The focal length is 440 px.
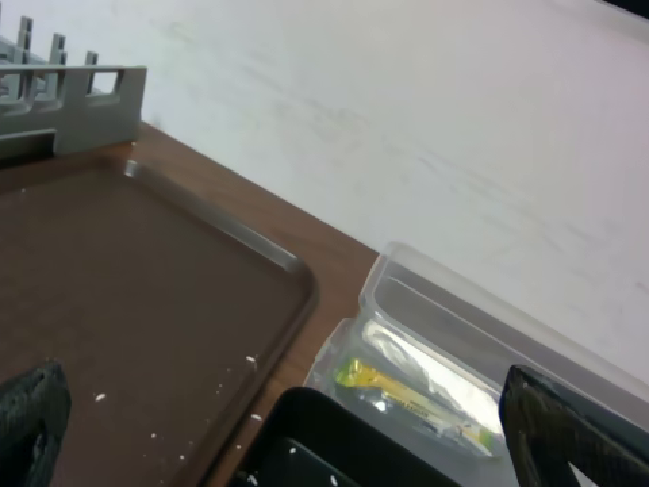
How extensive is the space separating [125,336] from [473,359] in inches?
11.62

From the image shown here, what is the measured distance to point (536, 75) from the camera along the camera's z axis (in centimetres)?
51.9

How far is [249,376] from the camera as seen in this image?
32.8 centimetres

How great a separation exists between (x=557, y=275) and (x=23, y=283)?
588mm

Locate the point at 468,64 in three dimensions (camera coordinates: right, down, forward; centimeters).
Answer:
(16.7, -21.0, 53.2)

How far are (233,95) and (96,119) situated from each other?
193mm

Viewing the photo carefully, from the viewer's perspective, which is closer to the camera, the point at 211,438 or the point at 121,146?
the point at 211,438

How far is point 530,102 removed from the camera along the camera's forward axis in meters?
0.529

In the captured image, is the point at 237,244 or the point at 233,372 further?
the point at 237,244

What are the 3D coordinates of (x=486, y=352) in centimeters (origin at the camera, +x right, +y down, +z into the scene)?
(14.0, 9.5, 39.9)

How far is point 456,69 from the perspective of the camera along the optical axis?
0.536 m

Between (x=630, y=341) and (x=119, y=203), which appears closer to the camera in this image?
(x=119, y=203)

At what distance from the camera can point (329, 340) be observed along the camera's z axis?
401 mm

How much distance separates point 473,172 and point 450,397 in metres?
0.306

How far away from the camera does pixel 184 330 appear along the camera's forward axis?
33.6 centimetres

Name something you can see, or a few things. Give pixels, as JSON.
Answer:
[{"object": "tub", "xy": [499, 337]}]

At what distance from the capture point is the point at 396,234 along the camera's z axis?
619mm

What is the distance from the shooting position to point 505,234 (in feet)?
1.920
